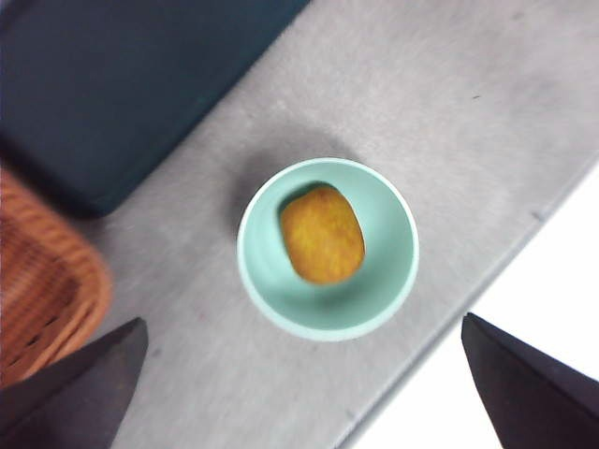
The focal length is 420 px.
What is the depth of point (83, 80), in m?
0.32
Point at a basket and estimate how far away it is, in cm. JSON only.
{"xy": [54, 278], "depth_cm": 31.4}
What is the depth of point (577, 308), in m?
0.35
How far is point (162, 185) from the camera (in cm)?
32.9
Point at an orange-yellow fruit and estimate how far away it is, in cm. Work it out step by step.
Pixel: (319, 222)
Opposite edges: (308, 193), (337, 281)
Apparent span = sqrt((337 - 308)**2 + (281 - 193)**2) = 93 px
True span ~ 6.6 cm
Distance = focal length * true span / apparent span = 420 * 6.6 / 93 = 29.8 cm
